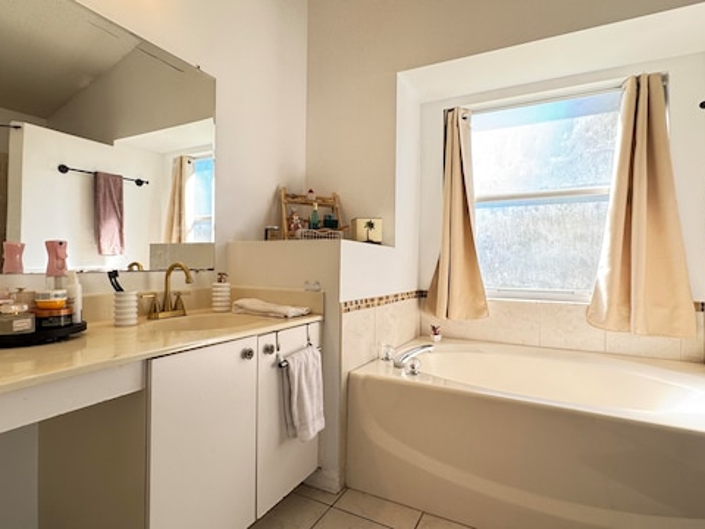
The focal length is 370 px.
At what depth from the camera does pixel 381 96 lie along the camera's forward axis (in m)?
2.26

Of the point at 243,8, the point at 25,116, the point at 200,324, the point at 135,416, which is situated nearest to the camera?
the point at 135,416

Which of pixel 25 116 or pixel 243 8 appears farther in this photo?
pixel 243 8

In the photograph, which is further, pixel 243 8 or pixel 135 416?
pixel 243 8

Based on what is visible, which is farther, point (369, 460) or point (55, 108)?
point (369, 460)

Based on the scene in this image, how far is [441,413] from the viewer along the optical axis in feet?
5.14

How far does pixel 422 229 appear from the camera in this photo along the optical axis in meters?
2.64

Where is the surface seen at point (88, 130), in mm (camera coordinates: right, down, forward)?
(-996, -509, 1433)

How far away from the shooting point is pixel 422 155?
8.64 feet

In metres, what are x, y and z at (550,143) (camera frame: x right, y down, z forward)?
(1.26, -0.77, 2.35)

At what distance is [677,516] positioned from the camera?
47.0 inches

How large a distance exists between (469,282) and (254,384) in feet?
5.09

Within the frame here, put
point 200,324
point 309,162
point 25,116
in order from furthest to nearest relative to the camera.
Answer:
1. point 309,162
2. point 200,324
3. point 25,116

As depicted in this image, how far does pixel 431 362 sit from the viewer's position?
7.26 feet

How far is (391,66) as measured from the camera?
2241mm

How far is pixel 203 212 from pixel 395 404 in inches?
51.2

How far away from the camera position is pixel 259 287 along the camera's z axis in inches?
74.5

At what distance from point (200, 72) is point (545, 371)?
2388mm

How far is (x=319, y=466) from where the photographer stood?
1785mm

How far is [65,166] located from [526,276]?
2442 millimetres

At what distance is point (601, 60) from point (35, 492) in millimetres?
3213

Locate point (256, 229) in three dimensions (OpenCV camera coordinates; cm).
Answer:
(-55, -20, 216)

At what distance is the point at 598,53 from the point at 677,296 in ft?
4.44
